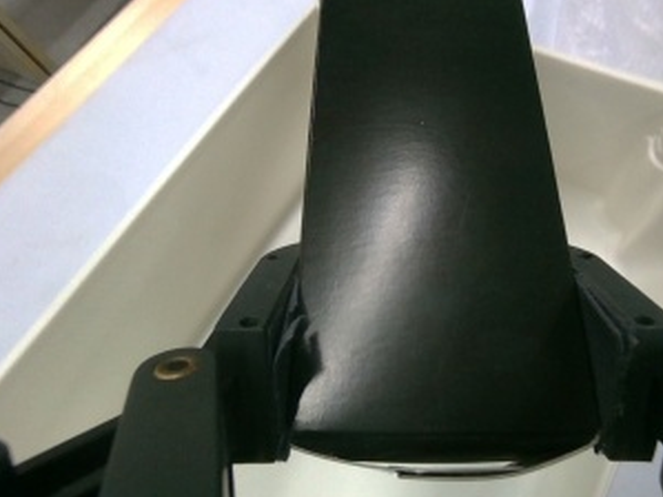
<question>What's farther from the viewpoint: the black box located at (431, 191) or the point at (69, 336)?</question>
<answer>the point at (69, 336)</answer>
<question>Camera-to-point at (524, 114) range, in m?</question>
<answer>approximately 0.099 metres</answer>
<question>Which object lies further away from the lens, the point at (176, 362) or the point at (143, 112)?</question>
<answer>the point at (143, 112)</answer>
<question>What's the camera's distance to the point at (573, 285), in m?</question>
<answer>approximately 0.083 metres</answer>
